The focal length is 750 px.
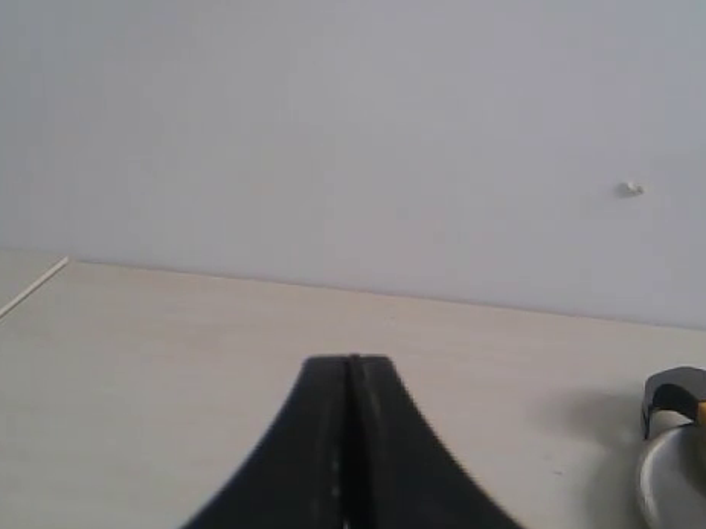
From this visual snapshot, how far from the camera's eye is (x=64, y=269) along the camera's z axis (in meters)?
0.72

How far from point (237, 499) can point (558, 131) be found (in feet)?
1.92

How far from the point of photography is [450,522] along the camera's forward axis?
7.4 centimetres

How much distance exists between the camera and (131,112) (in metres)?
0.66

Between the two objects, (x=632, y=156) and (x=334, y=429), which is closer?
(x=334, y=429)

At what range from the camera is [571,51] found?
58.6cm

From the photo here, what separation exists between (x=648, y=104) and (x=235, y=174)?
35.4 centimetres

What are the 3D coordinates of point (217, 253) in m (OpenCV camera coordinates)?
(-0.129, -0.010, 0.714)

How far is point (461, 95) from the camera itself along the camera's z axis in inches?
24.16

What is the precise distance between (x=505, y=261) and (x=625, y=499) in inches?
10.10

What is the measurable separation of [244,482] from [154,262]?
673 millimetres

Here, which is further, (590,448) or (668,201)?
(668,201)

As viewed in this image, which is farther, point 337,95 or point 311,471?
point 337,95

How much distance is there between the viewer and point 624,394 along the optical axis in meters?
0.57

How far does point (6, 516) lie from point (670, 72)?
548 mm

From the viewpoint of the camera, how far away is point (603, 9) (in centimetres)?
57.0

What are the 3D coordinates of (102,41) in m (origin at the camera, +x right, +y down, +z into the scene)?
(-0.215, -0.191, 0.634)

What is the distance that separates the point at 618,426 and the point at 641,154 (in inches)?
8.82

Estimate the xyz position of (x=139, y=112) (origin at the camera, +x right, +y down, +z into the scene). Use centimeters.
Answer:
(-19.0, -13.6, 65.9)

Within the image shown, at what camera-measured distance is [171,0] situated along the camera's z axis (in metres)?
0.61

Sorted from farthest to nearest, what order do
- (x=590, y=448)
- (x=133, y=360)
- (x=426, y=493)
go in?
(x=133, y=360)
(x=590, y=448)
(x=426, y=493)

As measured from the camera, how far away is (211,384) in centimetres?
55.3

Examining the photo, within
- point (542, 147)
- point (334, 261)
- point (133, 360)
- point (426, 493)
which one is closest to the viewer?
point (426, 493)
